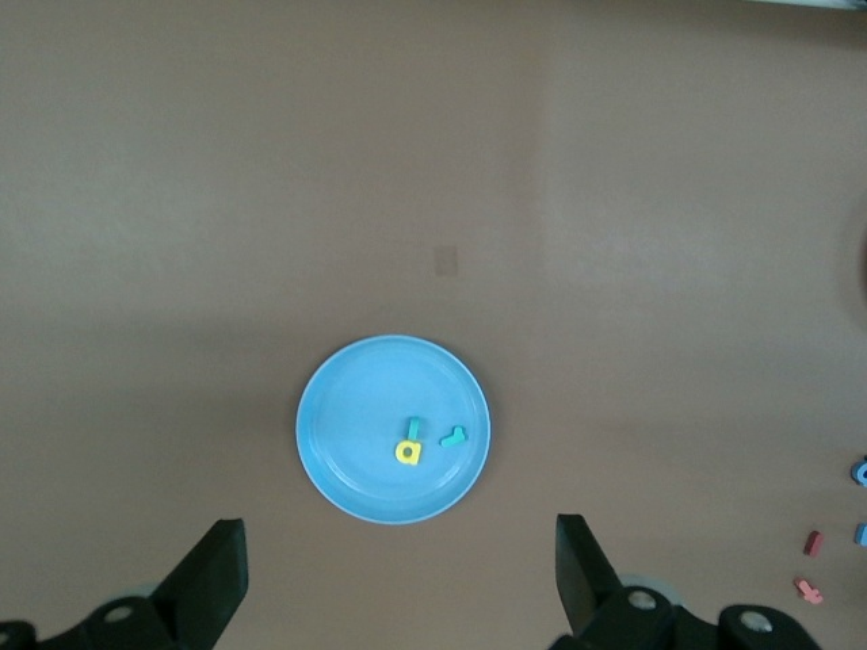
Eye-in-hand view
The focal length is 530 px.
distance from camera to the blue plate ... 54.8 cm.
true width of the blue plate ... 19.7 cm.
